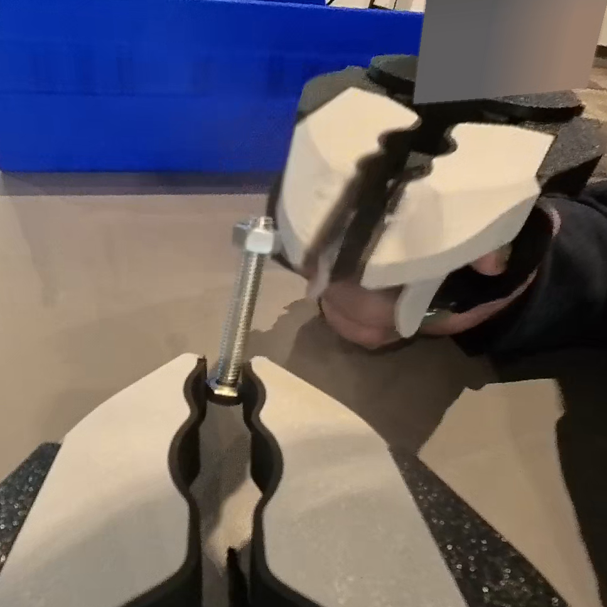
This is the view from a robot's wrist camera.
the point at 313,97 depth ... 178 mm
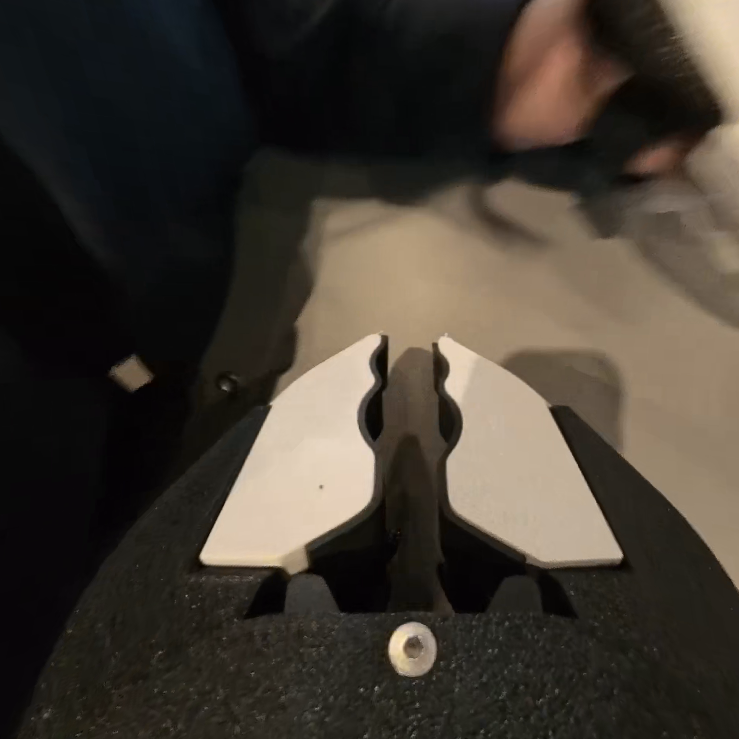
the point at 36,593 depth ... 138 mm
